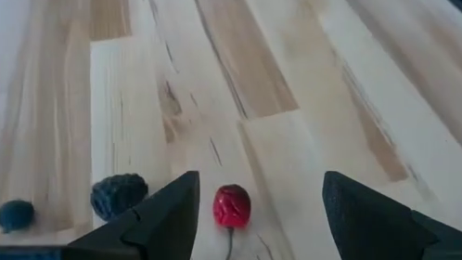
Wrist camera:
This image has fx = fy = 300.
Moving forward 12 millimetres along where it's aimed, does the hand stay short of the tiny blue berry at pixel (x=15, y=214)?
Yes.
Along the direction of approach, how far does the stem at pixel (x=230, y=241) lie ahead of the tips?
~2.7 centimetres.
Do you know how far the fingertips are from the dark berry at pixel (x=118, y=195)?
~7.8 centimetres.
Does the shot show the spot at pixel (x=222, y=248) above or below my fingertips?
Below.
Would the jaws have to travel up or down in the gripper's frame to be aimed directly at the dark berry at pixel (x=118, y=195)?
Down.
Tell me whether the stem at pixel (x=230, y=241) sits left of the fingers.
Yes.
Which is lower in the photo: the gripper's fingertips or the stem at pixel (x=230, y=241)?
The stem at pixel (x=230, y=241).
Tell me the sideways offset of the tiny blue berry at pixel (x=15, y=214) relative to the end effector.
Left: 12.0 centimetres.
